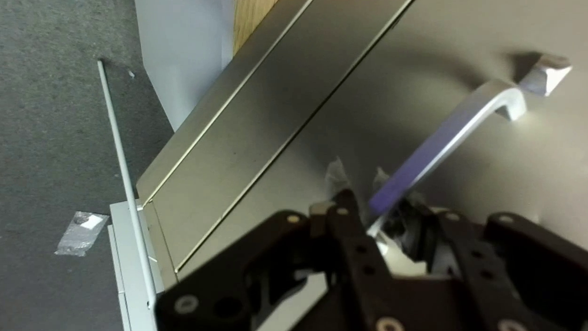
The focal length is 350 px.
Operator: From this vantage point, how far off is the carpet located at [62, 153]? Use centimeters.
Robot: 125.8 cm
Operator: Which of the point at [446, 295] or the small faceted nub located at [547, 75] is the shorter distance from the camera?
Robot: the point at [446, 295]
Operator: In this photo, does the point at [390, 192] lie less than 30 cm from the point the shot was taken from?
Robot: yes
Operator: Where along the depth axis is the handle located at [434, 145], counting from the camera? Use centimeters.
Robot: 13.9 cm
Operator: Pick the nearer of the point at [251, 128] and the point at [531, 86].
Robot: the point at [531, 86]
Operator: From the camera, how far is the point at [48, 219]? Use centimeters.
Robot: 141.2 cm
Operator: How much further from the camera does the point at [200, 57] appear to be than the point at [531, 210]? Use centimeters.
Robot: 26.5 cm
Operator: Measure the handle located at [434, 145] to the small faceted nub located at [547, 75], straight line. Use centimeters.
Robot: 6.0 cm
